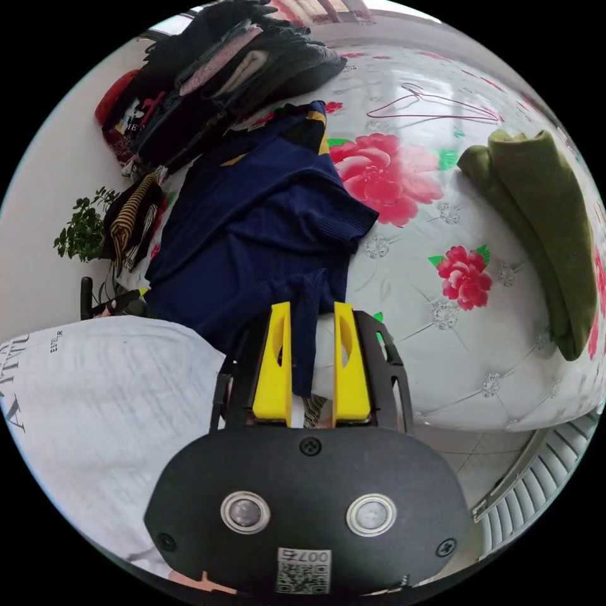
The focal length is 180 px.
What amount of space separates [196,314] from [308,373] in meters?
0.243

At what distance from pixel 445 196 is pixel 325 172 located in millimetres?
173

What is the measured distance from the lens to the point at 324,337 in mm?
214

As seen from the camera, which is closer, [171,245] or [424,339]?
[424,339]

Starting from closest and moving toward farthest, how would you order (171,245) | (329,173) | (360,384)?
1. (360,384)
2. (329,173)
3. (171,245)

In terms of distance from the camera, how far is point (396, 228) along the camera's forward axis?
191 mm

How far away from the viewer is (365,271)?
0.669ft

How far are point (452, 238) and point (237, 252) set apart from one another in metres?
0.309

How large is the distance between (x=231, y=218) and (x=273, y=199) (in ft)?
0.297

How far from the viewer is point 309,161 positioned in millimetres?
228

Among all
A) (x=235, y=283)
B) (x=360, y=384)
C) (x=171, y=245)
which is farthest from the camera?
(x=171, y=245)

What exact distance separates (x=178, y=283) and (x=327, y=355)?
1.175 ft

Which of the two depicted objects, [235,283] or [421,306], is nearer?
[421,306]

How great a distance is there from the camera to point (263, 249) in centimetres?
25.6

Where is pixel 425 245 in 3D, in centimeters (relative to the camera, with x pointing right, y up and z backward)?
(14.5, 7.7, -17.6)

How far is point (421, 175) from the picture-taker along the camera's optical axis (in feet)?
0.573

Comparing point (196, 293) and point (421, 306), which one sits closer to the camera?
point (421, 306)

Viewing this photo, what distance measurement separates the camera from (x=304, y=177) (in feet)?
0.738

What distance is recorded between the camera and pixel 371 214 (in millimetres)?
192

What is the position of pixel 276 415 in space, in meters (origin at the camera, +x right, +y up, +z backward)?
(-0.011, -0.040, -0.059)

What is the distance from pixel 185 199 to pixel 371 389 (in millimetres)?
560

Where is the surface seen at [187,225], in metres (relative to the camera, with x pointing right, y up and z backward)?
(-0.277, 0.199, -0.341)

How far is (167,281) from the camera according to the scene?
36.1 cm
